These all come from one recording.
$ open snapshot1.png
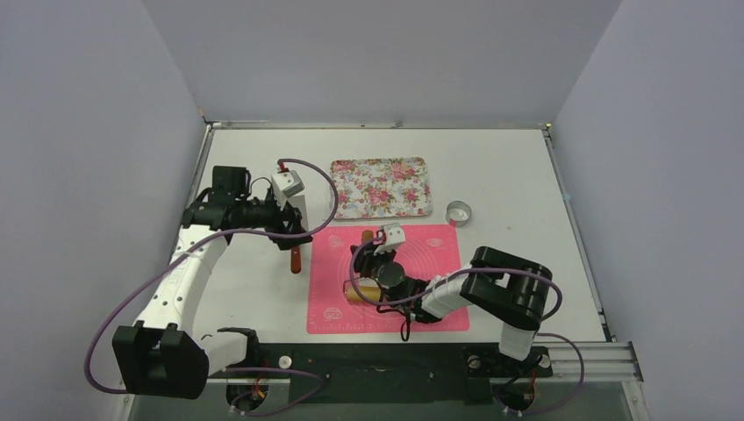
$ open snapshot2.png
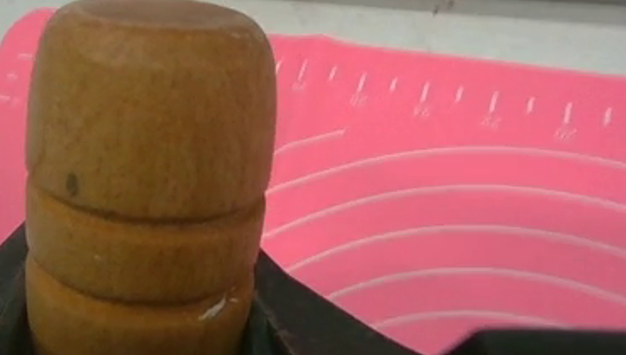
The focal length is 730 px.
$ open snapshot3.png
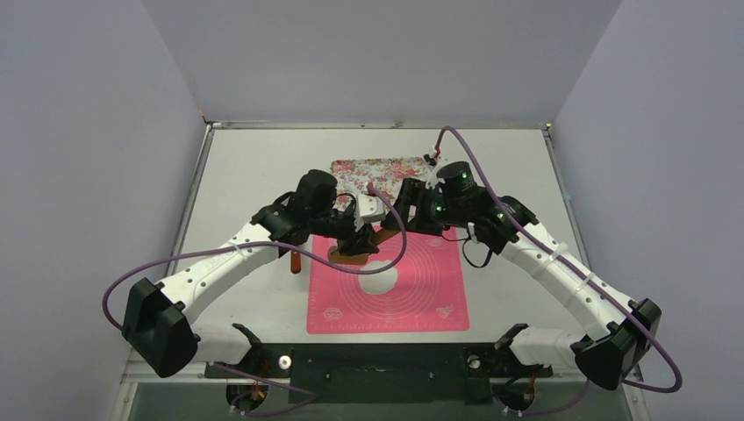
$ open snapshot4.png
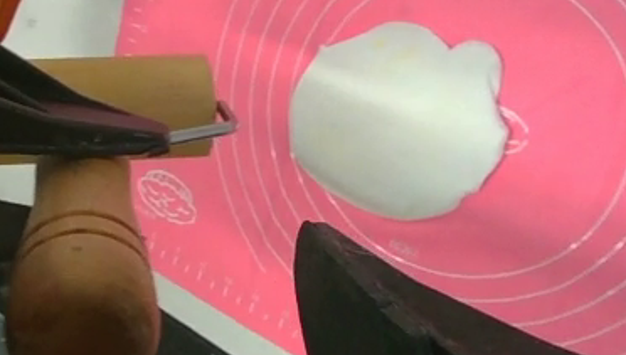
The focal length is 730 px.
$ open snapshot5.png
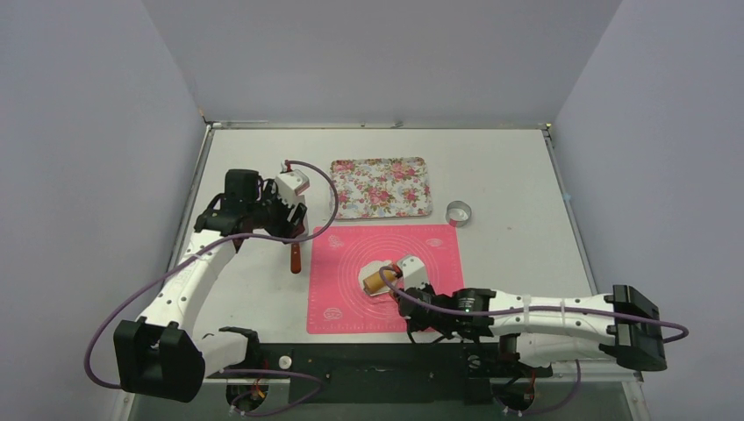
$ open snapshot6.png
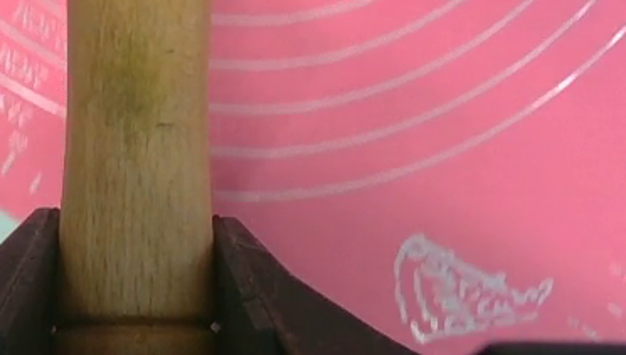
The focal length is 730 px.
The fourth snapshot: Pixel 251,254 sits 42.1 cm from the camera.
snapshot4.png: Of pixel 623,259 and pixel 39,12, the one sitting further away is pixel 39,12.
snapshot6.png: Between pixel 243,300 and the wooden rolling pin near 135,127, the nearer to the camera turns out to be pixel 243,300.
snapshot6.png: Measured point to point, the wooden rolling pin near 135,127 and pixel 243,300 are 4.3 cm apart.
